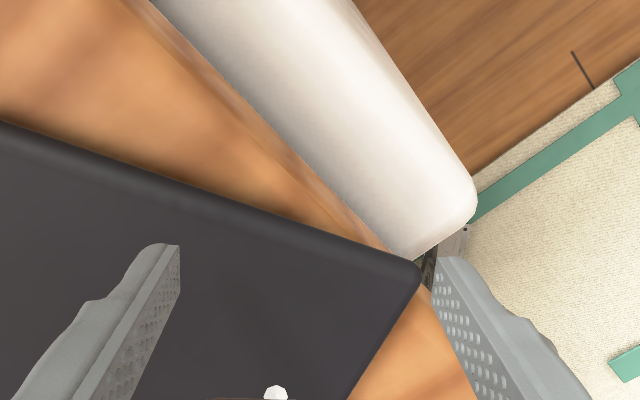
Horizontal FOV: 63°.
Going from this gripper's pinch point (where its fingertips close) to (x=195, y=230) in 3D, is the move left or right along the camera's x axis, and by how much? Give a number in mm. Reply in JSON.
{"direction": "left", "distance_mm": 43}

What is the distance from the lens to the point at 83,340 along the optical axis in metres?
0.11

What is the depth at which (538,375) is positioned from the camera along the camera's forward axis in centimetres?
10.7

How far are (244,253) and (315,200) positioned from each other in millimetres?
36

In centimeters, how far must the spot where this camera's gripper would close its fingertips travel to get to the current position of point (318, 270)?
3.9

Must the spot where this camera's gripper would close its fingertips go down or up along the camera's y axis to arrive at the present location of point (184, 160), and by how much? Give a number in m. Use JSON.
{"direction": "up", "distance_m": 0.039}

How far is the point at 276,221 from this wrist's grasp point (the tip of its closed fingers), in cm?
3.8

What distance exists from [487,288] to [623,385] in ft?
4.94

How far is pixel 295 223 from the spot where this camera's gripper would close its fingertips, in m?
0.04

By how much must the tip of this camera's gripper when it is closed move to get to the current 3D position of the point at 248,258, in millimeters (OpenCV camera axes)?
(-24, -1, 35)

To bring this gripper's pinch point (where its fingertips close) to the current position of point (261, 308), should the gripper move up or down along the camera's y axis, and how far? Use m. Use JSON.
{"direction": "down", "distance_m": 0.021}

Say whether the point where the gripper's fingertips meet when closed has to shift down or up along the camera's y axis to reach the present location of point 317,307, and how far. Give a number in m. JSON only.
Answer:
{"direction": "down", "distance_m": 0.021}

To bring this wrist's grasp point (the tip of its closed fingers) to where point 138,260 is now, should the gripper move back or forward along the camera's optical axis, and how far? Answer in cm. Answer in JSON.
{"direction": "back", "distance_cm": 1.9}

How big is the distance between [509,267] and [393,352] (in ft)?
3.28

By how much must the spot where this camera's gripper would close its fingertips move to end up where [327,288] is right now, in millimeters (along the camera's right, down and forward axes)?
(7, 12, 43)

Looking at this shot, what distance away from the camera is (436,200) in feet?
0.89

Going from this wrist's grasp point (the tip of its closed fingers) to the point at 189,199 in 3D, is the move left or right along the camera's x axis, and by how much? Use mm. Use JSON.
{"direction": "left", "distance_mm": 44}

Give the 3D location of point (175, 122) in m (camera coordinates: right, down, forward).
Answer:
(-0.052, -0.028, 0.188)

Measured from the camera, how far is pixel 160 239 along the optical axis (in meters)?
0.20

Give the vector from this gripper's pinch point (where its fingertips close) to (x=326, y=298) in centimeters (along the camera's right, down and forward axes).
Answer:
(0.6, 1.6, 4.6)
